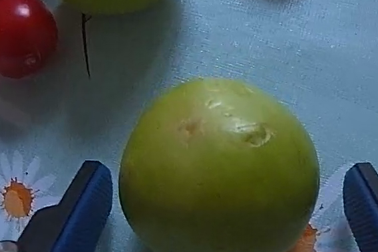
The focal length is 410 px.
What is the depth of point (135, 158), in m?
0.09
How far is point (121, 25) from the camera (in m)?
0.15
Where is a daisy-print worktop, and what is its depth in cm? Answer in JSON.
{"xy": [357, 11], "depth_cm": 15.8}
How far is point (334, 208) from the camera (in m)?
0.12
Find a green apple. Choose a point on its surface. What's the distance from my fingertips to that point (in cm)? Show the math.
Where the fingertips would meet: at (227, 178), depth ≈ 12.9 cm
Green apple: at (219, 175), depth ≈ 8.4 cm
Ahead = object depth − fingertip depth = 8.4 − 12.9 = -4.5 cm
Right of the fingertips ≈ -0.2 cm
Down from the fingertips ≈ -1.3 cm
Straight-line distance = √(ahead² + right² + down²) = √((-4.5)² + (-0.2)² + (-1.3)²) = 4.7 cm
